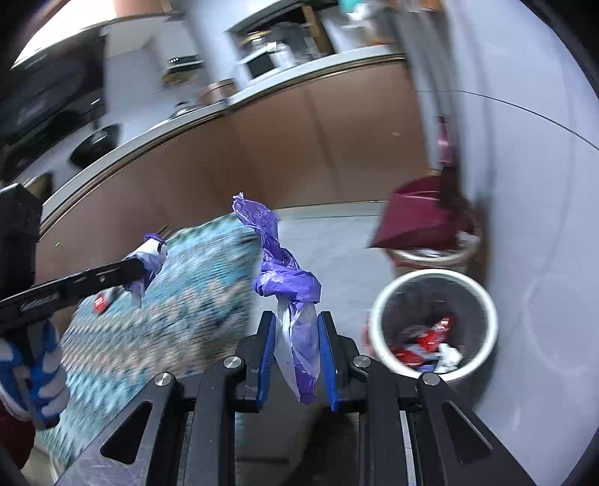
In this picture, how far from the camera is point (430, 285)? Reply in plain English. -> Its depth is about 0.440 metres.
what is distance of point (403, 297) to the camera
Reply in plain English. -> Its depth is about 0.451 metres.
Which sits closer to the camera, point (428, 361) or point (379, 426), in this frame? Reply in plain English. -> I'd say point (379, 426).
